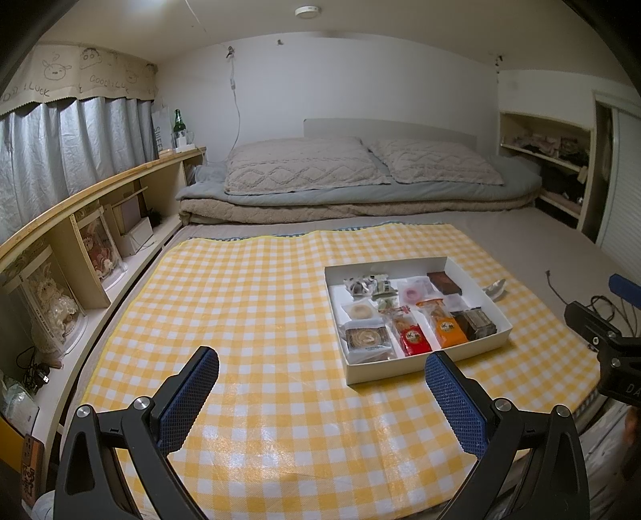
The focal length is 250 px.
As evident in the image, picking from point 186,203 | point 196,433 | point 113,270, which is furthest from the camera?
point 186,203

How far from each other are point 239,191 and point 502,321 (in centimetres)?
105.4

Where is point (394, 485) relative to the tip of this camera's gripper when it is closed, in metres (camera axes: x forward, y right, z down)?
(0.058, 0.073, 0.175)

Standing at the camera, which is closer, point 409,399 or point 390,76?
point 409,399

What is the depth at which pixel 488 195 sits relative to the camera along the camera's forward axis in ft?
3.86

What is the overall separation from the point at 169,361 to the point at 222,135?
4.264 feet

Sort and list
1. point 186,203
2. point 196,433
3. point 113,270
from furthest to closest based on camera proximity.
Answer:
1. point 186,203
2. point 113,270
3. point 196,433

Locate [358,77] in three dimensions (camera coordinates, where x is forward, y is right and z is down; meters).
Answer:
(1.195, 0.219, -1.204)

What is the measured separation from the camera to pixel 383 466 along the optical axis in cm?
21.0

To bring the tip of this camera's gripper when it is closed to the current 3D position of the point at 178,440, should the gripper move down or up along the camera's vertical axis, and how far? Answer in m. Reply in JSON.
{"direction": "down", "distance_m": 0.022}

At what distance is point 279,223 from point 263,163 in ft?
1.05

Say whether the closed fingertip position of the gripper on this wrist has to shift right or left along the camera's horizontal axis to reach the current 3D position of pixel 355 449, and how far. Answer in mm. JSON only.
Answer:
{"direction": "right", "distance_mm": 37}

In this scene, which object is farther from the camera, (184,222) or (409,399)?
(184,222)

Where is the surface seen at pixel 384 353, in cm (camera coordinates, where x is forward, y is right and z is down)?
(33.9, 8.6, 10.5)

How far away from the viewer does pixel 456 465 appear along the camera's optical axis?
18.9cm

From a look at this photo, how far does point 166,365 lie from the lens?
0.36 m

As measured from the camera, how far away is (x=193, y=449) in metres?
0.24

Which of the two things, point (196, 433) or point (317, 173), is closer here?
point (196, 433)

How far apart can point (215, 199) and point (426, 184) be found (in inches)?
39.02

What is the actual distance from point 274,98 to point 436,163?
0.96m

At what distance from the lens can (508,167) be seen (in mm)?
1315

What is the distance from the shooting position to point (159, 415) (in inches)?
2.45

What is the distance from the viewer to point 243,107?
1.14 metres

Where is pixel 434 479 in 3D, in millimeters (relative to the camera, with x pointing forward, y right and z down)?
(182, 115, 207)

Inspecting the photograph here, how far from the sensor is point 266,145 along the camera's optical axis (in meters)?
1.25

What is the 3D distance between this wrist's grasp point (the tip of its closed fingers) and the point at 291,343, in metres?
0.28

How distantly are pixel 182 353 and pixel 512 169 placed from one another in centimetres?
201.7
